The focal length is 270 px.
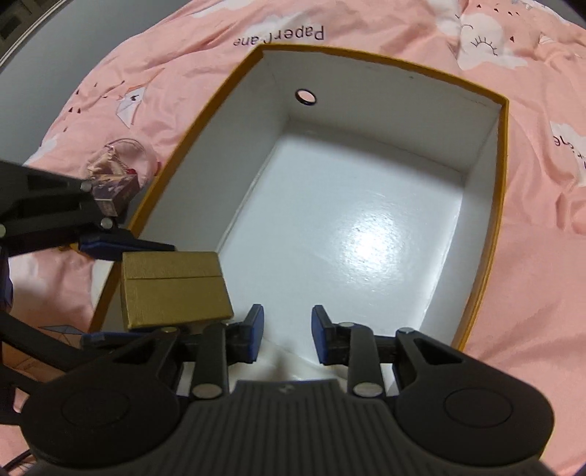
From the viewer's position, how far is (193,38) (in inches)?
16.16

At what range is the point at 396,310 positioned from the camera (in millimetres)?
234

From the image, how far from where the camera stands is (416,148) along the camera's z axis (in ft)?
0.867

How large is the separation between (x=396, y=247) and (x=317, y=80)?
0.608 feet

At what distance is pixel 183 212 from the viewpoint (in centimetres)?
23.3

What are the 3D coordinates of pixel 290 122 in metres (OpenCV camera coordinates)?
(0.002, -0.155, 0.321)

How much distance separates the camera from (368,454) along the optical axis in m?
0.036

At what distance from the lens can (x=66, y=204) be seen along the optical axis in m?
0.119

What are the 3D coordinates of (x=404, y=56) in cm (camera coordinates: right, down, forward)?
(15.7, -26.0, 28.3)

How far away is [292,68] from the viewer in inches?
9.32

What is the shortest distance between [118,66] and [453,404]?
72.4 centimetres

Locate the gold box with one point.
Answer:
(172, 289)

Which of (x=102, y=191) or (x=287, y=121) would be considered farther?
(x=287, y=121)

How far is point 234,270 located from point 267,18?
452mm

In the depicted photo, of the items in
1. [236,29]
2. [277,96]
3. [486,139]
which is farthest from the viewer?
[236,29]

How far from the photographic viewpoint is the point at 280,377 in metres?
0.239

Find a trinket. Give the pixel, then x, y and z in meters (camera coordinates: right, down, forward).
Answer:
[117, 179], at (-0.203, -0.078, 0.271)

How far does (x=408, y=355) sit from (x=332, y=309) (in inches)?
7.14

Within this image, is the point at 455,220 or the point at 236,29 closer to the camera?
the point at 455,220
